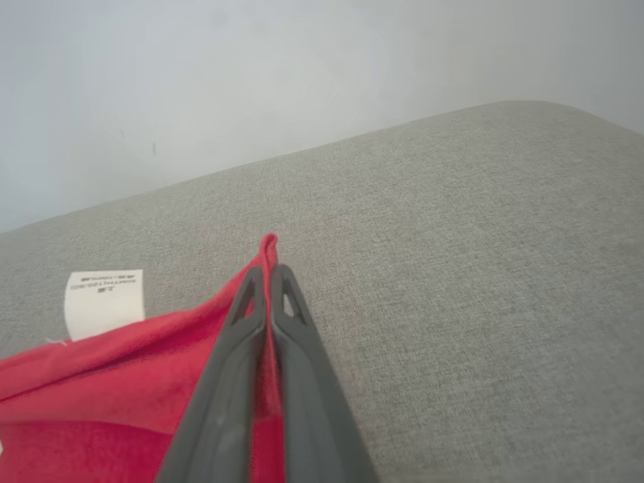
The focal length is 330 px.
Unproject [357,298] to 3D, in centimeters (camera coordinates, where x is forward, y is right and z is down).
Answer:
(16.9, 1.8, 2.9)

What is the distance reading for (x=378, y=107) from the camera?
1.590 ft

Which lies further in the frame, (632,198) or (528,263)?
(632,198)

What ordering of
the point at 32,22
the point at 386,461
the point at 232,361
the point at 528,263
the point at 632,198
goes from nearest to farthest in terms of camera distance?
1. the point at 232,361
2. the point at 386,461
3. the point at 528,263
4. the point at 632,198
5. the point at 32,22

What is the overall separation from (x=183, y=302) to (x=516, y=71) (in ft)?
1.730

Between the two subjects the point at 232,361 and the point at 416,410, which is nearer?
the point at 232,361

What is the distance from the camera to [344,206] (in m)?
0.237

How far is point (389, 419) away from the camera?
0.403ft

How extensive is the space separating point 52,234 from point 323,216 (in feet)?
0.888

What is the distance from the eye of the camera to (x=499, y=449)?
0.368 ft

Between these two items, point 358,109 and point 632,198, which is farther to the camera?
point 358,109

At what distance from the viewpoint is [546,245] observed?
0.184 m

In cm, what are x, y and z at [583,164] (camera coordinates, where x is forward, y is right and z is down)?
(24.4, 17.8, -5.2)

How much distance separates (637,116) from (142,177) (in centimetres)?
75.9

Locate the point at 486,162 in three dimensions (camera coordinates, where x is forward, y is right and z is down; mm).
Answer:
(262, 121, -58)

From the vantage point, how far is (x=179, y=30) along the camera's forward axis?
1.308 ft

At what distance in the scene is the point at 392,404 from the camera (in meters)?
0.127

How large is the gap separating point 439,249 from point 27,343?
0.821 feet

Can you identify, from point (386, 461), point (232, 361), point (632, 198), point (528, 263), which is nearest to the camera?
point (232, 361)

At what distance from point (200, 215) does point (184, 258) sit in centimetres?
5.8

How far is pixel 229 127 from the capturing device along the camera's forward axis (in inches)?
18.51

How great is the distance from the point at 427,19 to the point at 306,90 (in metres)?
0.167

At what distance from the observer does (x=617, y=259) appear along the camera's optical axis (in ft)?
0.559
